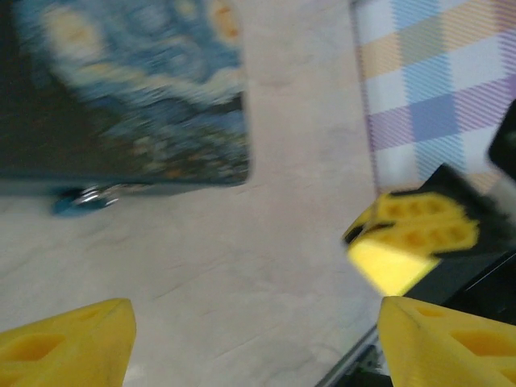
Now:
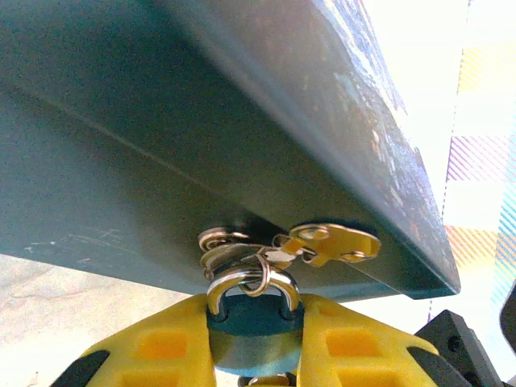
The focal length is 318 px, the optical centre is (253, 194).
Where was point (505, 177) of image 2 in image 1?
[414, 138]
